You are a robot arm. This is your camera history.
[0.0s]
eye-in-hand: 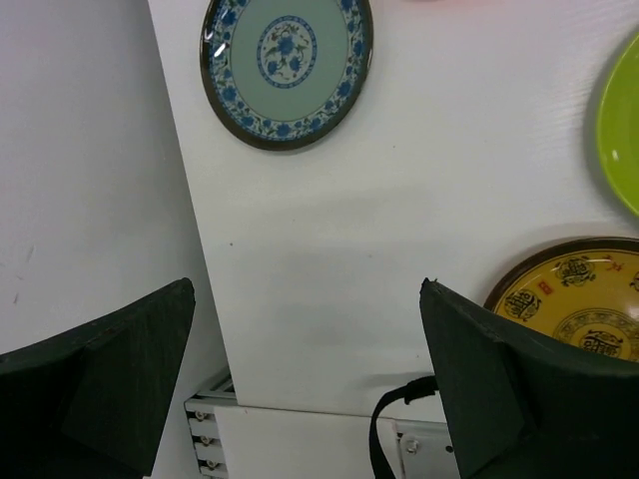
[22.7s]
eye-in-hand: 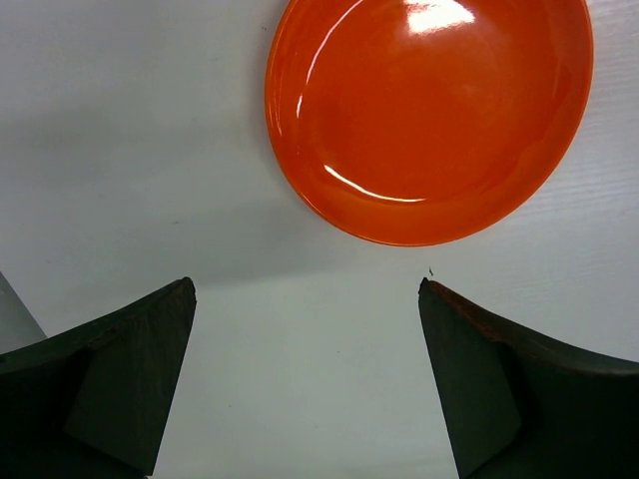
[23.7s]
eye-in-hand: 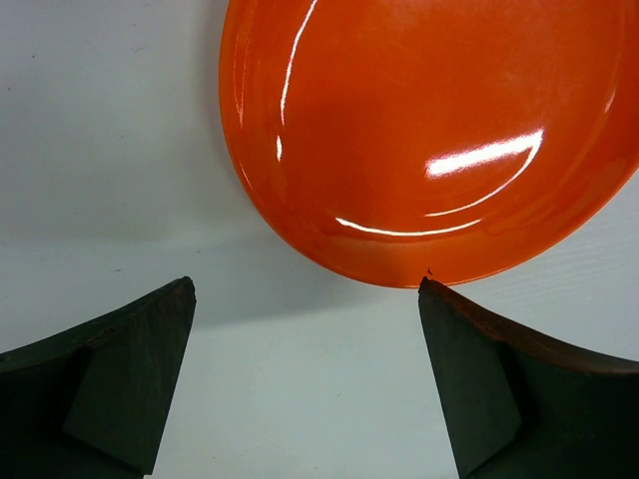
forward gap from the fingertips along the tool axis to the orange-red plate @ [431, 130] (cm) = 4.2
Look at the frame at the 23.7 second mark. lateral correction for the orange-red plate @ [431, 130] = right
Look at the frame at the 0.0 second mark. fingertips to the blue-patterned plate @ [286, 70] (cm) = 22.5
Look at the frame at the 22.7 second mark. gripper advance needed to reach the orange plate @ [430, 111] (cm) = 9.6
